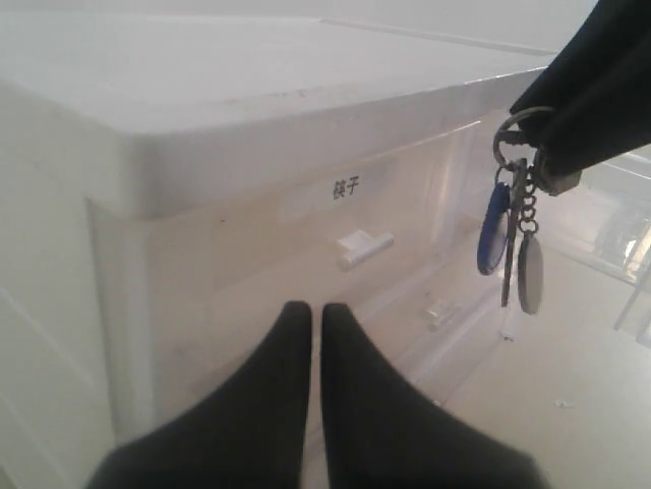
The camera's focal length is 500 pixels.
Question: Please estimate how far the surface at [391, 451] lies from the surface at [232, 386].
(A) 0.014 meters (B) 0.003 meters (C) 0.007 meters (D) 0.028 meters
Answer: D

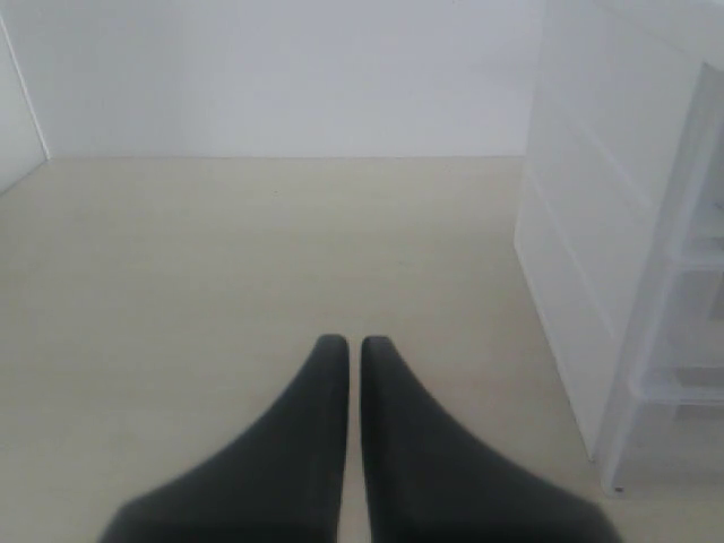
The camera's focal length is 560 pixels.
Question: Please estimate how far the surface at [235, 477] lies from the surface at [293, 412].
(A) 0.021 meters (B) 0.011 meters
Answer: A

